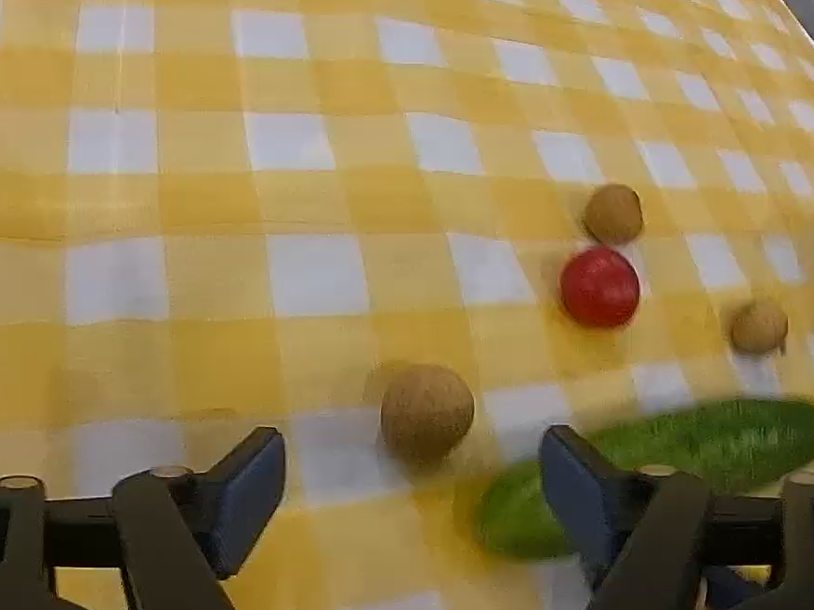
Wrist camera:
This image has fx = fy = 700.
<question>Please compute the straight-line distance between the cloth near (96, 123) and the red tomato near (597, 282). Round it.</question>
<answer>about 18 cm</answer>
